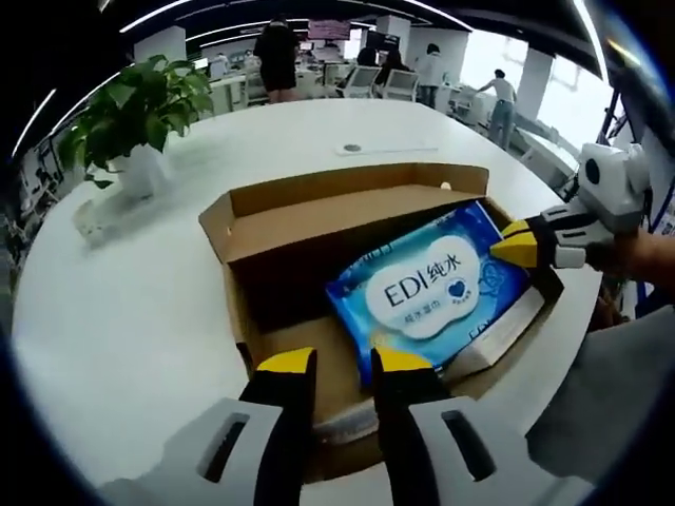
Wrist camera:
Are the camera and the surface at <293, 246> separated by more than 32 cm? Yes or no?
No
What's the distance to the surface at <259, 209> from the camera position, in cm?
28.2
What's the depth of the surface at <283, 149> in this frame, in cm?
45.7
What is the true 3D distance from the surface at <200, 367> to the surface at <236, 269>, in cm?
12.3
